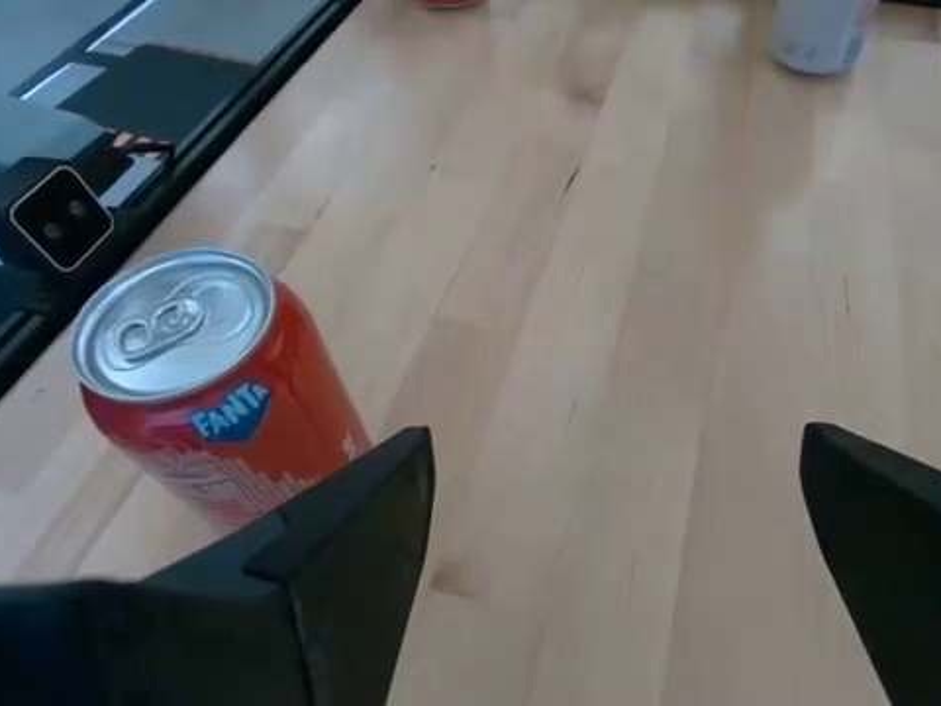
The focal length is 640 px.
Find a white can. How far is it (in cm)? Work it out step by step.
Location: (798, 40)
Edges: (773, 37), (863, 37)
Apparent size = 863 - 773 = 90 px
True size ~ 6.0 cm
Distance from the camera = focal length * true size / apparent size = 640 * 6.0 / 90 = 42.7 cm
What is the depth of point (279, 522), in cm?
7.2
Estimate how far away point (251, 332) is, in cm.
17.1
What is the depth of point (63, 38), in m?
2.092
